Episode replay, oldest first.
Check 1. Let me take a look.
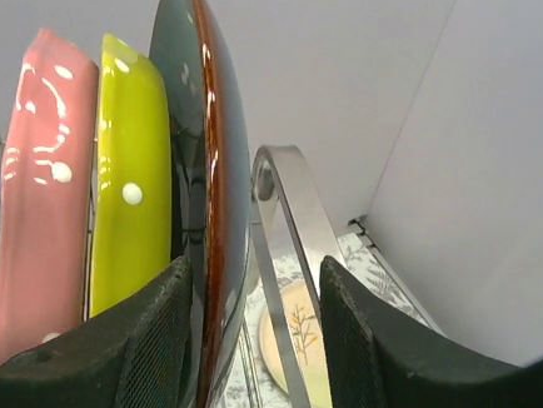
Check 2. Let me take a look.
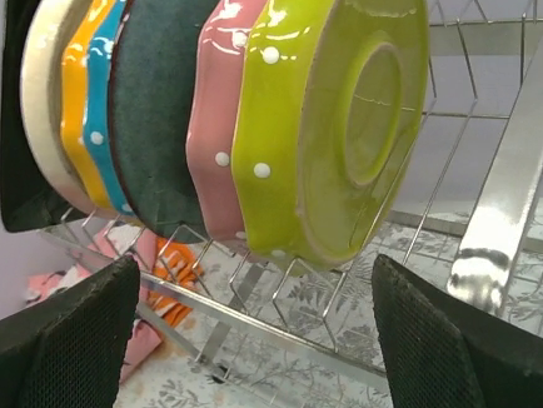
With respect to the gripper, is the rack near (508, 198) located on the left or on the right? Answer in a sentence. Relative to my fingers, the rack near (508, 198) is on my right.
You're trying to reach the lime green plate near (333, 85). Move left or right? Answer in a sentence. To center on the lime green plate near (333, 85), the arm must translate right.
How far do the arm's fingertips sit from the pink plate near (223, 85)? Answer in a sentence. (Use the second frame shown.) From the fingertips, the distance to the pink plate near (223, 85) comes to 10.0 cm.
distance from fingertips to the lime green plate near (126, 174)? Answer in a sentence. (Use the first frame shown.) The gap from the gripper tips to the lime green plate near (126, 174) is around 4.9 cm.
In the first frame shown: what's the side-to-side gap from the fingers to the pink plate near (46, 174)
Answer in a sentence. The left-right offset of the pink plate near (46, 174) with respect to the end effector is 6.3 cm left.
